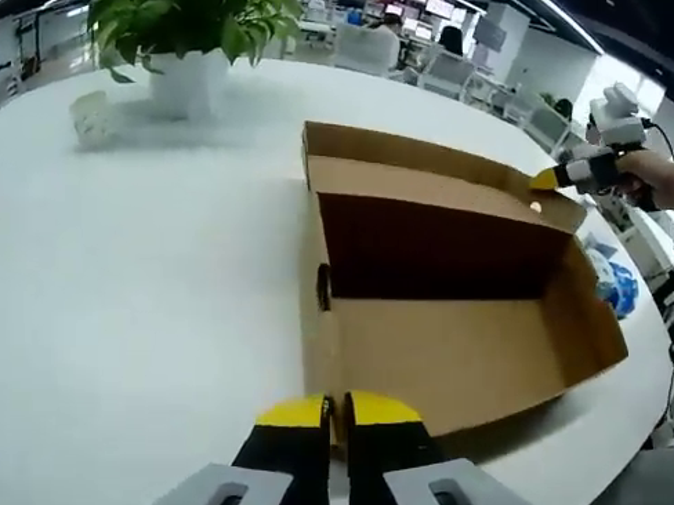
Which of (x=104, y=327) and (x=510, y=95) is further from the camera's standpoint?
(x=510, y=95)

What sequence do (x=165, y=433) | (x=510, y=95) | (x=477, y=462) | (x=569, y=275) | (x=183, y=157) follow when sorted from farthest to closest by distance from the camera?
(x=510, y=95)
(x=183, y=157)
(x=569, y=275)
(x=477, y=462)
(x=165, y=433)

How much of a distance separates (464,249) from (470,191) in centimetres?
12.8

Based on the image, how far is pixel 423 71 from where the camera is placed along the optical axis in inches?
87.61

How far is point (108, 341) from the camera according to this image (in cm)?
17.2

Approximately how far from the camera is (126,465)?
4.61 inches

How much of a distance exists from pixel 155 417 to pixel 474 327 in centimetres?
26.8

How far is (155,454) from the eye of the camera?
0.429ft

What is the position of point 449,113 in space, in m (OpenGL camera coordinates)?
(0.343, 0.426, -0.777)

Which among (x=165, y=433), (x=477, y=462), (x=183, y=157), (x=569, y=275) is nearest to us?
(x=165, y=433)

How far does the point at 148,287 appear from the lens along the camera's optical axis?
213 millimetres

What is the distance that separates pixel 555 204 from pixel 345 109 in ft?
1.471

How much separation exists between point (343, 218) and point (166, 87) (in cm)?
40.7

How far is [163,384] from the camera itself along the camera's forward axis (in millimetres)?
166

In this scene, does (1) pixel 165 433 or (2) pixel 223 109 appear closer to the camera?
(1) pixel 165 433

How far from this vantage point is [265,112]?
48.7cm

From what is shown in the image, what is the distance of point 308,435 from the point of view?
0.077 meters

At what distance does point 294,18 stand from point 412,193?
417mm

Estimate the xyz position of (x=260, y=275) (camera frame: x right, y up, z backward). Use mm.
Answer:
(-67, -19, -248)

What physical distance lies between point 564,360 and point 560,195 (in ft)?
0.645

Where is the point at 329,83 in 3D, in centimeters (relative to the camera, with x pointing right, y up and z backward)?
(-1.8, 46.4, -70.7)

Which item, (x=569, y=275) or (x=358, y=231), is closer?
(x=358, y=231)

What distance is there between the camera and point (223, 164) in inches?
13.69
